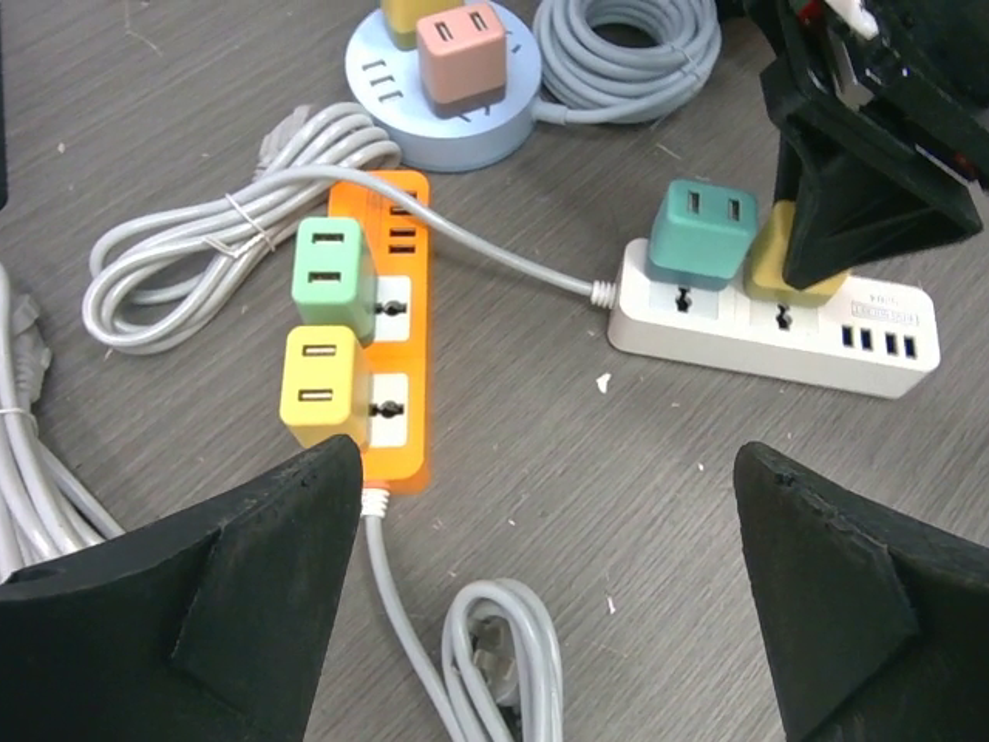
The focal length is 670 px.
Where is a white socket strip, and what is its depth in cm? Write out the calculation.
Position in the image: (855, 343)
Edges: (618, 293), (939, 349)
Size in the image = √((939 - 618)² + (349 - 293)²) = 326 px
Physical size ≈ 15.9 cm
Depth = focal length · physical size / size in the image = 670 · 15.9 / 326 = 32.7 cm
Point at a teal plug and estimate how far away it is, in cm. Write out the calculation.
Position in the image: (705, 224)
Edges: (692, 286), (714, 186)
Size in the image = √((714 - 692)² + (286 - 186)²) = 102 px
Physical size ≈ 4.7 cm
Depth = focal length · physical size / size in the image = 670 · 4.7 / 102 = 30.9 cm
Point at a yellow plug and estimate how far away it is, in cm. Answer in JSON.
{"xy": [328, 371], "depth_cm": 24.8}
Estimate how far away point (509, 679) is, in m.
0.258
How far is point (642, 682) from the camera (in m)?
0.287
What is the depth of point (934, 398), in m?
0.349
